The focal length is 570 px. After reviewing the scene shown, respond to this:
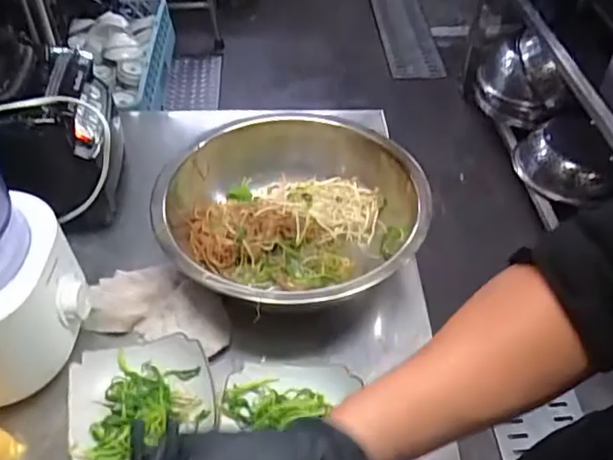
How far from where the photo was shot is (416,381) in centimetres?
34.0

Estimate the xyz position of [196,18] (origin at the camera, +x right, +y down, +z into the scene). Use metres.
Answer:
(-0.499, -0.949, 2.663)

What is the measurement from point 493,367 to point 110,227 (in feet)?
1.847

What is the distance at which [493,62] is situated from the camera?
96.60 inches

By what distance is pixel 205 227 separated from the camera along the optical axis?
696 millimetres

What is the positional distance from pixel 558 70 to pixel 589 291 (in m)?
2.064

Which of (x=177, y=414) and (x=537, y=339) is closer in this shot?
(x=537, y=339)

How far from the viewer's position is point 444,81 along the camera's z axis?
2.473 metres

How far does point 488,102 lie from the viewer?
2483mm

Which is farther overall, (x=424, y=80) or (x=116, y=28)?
(x=424, y=80)

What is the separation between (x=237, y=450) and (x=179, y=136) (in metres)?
0.731

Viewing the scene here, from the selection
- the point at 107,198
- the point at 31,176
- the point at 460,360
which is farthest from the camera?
the point at 107,198

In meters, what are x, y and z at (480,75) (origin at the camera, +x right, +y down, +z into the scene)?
(0.719, -0.632, 2.440)

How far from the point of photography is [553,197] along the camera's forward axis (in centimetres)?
195.5

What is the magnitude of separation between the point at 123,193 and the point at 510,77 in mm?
1785

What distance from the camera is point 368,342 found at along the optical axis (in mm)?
646

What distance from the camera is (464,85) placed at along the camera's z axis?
247.4 centimetres

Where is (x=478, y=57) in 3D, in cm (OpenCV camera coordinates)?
(70.2, -70.2, 242.2)

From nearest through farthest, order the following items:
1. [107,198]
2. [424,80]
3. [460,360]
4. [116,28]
[460,360]
[107,198]
[116,28]
[424,80]

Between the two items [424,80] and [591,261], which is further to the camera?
[424,80]

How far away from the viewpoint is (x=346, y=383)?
21.88 inches

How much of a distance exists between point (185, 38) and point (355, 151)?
2127 millimetres

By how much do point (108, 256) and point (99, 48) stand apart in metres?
0.779
